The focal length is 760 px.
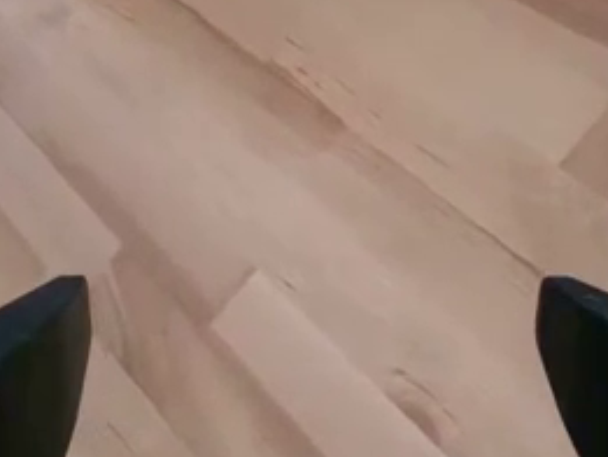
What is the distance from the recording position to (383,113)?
16.54 inches

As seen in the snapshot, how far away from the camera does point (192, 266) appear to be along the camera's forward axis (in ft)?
1.413

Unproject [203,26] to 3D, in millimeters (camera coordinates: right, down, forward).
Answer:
(-66, -132, 485)

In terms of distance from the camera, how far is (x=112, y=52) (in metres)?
0.505

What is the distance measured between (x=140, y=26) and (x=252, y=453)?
28.9cm

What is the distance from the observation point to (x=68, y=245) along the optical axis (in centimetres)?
46.6

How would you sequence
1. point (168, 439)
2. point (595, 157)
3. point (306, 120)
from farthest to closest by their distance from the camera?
point (306, 120)
point (168, 439)
point (595, 157)

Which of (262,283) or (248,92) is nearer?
(262,283)

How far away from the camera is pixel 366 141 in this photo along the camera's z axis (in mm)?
418

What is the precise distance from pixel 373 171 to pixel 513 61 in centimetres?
9.3

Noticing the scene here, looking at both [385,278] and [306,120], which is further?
[306,120]

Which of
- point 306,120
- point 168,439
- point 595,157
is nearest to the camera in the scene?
point 595,157

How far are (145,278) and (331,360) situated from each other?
0.405ft

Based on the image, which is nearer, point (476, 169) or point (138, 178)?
point (476, 169)

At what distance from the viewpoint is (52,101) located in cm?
51.1

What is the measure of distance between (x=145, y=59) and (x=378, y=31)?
0.158 metres

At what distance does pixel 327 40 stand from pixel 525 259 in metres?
0.174

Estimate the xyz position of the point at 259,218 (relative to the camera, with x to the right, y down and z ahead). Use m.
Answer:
(-0.025, -0.006, 0.426)

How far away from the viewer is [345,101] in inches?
16.97

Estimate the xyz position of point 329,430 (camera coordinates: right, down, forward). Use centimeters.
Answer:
(1.2, 9.7, 37.7)

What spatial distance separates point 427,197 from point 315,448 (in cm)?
13.7

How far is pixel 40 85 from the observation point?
0.519 m

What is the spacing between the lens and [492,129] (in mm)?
396
